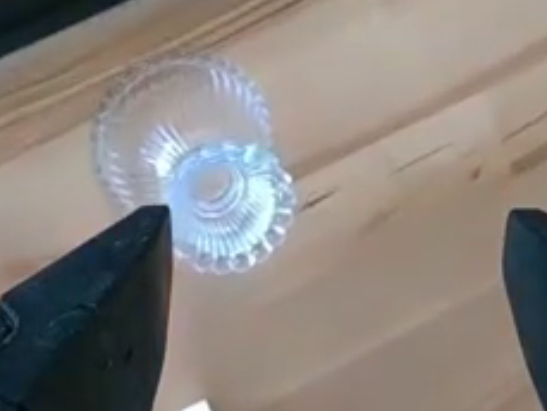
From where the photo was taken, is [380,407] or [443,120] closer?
[443,120]

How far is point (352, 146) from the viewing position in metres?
0.32

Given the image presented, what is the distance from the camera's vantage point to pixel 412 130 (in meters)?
0.32

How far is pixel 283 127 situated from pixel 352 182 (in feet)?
0.13

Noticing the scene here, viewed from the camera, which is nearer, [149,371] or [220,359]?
[149,371]

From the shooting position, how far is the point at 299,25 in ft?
0.98

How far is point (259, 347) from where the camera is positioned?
33.6 centimetres

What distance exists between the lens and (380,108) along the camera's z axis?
0.32m

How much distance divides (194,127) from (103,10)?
5.9 cm

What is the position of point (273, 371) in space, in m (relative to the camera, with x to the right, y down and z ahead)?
(0.000, 0.071, 0.342)

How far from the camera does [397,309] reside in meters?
0.35

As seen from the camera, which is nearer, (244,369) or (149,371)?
(149,371)

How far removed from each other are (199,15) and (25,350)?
9.20 inches

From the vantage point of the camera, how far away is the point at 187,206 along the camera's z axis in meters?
0.22

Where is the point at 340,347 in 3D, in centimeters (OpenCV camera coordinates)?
(2.9, 6.1, 34.7)

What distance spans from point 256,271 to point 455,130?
10.3 centimetres

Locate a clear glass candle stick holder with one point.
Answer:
(197, 166)

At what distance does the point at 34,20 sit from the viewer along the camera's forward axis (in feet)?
0.83
